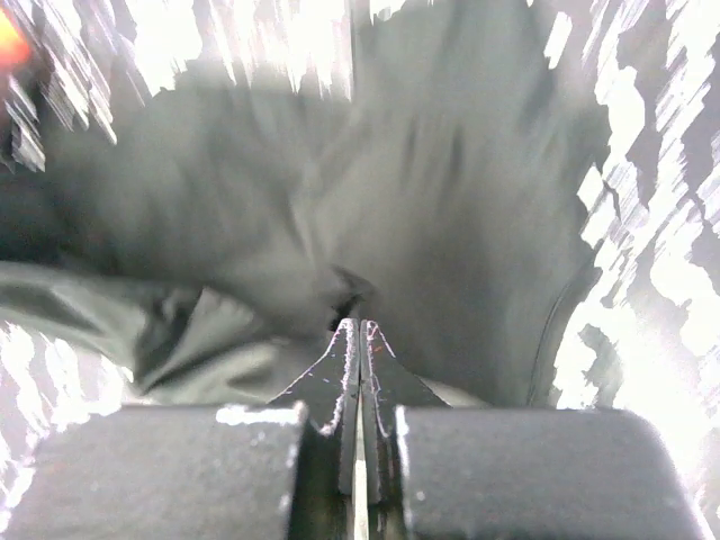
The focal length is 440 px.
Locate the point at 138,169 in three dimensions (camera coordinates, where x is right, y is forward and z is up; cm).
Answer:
(-22.5, 43.5, 10.5)

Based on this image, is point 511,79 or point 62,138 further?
point 62,138

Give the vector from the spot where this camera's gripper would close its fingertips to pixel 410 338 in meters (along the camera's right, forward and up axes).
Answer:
(0.040, 0.220, -0.033)

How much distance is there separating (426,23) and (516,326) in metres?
0.269

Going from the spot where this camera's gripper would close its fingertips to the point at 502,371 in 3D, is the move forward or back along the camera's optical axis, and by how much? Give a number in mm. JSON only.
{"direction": "forward", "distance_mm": 203}

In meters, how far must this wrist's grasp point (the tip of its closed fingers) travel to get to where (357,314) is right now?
0.232

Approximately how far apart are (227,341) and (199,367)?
0.033 m

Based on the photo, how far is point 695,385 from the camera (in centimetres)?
32.1

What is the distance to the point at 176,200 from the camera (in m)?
0.424

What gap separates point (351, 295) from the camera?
382 millimetres

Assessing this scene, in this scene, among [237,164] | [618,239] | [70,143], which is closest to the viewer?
[618,239]

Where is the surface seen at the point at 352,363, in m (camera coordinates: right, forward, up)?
(-0.003, 0.105, -0.021)

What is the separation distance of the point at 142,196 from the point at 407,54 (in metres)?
0.286

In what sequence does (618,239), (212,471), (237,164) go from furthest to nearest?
(237,164)
(618,239)
(212,471)

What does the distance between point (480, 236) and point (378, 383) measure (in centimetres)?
28.8

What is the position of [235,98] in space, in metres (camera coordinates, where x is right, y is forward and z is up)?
(-0.122, 0.415, 0.167)

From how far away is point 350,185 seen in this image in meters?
0.386

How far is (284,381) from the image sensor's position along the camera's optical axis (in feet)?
1.219

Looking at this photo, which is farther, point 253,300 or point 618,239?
point 253,300

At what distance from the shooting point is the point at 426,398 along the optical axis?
83mm

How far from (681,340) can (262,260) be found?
343 millimetres

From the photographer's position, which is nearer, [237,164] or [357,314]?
[357,314]

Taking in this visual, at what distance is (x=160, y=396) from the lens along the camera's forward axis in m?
0.387

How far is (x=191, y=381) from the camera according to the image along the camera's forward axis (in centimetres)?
38.2

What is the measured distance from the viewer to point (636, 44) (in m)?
0.340

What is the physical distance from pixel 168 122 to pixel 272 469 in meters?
0.470

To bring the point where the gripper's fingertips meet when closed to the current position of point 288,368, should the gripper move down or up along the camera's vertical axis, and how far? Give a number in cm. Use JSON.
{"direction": "down", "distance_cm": 6.0}
